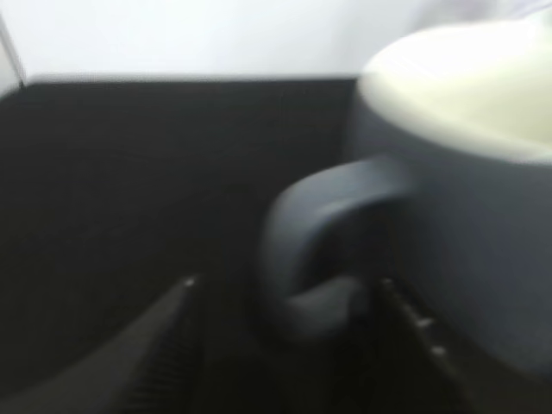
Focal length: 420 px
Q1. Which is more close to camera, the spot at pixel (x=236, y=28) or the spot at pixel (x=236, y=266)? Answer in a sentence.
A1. Of the spot at pixel (x=236, y=28) and the spot at pixel (x=236, y=266), the camera is closer to the spot at pixel (x=236, y=266).

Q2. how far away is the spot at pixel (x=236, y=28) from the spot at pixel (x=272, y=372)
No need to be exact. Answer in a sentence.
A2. Between the spot at pixel (x=272, y=372) and the spot at pixel (x=236, y=28), the distance is 0.22 metres.

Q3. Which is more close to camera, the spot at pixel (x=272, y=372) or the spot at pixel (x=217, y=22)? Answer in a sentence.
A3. In this photo, of the spot at pixel (x=272, y=372) and the spot at pixel (x=217, y=22), the one closer to the camera is the spot at pixel (x=272, y=372).

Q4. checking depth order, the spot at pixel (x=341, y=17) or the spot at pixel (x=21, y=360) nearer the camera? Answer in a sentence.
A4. Comparing how far the spot at pixel (x=341, y=17) and the spot at pixel (x=21, y=360) are from the camera, the nearer is the spot at pixel (x=21, y=360).

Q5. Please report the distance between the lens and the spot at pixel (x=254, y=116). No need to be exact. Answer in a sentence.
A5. Looking through the camera, the spot at pixel (x=254, y=116) is about 0.26 metres away.

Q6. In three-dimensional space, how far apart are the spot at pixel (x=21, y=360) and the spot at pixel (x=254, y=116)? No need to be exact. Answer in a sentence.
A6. The estimated distance from the spot at pixel (x=254, y=116) to the spot at pixel (x=21, y=360) is 0.17 metres.

